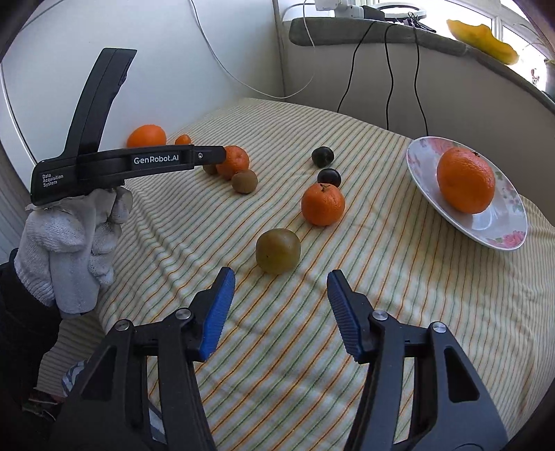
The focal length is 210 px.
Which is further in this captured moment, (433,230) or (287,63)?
(287,63)

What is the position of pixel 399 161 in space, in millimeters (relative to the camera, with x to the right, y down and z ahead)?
(153, -75, 234)

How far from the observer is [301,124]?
0.313 m

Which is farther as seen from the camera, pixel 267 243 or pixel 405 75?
pixel 405 75

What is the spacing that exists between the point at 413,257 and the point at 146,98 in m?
0.454

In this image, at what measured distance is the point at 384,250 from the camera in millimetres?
161

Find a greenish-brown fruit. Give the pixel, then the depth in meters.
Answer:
[278,250], 0.142 meters

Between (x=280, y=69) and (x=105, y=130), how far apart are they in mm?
472

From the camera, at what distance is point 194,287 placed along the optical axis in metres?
0.155

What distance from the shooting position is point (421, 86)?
296 millimetres

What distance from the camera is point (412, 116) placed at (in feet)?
1.170

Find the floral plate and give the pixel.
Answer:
(500, 232)

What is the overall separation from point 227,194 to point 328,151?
122mm

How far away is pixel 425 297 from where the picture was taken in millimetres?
125

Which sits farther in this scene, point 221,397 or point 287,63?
point 287,63

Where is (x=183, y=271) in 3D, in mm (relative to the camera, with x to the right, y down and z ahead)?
(-81, 44, 165)

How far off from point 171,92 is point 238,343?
16.56 inches

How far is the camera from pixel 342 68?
379mm

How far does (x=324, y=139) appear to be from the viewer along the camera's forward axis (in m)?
0.274
